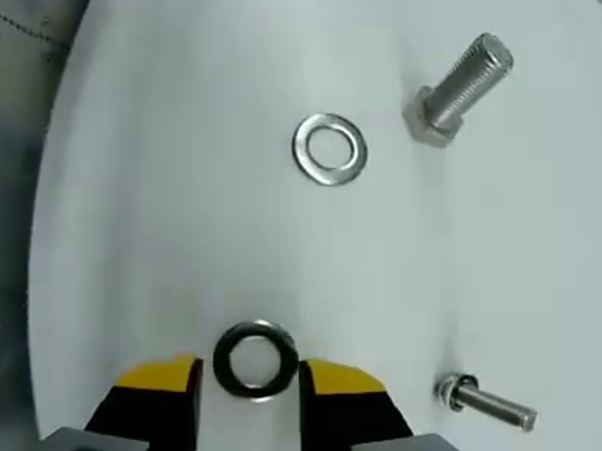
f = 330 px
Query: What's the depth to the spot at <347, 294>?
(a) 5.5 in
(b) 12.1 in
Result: a
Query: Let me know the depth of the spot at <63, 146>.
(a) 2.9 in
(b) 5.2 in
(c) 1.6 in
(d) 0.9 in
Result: b
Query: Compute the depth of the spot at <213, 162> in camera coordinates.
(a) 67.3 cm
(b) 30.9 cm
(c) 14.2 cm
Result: c
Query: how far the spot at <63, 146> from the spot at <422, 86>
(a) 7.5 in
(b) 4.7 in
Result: a
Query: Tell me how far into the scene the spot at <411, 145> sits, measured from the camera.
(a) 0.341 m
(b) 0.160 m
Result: b
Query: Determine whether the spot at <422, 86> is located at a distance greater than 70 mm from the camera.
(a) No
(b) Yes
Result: b
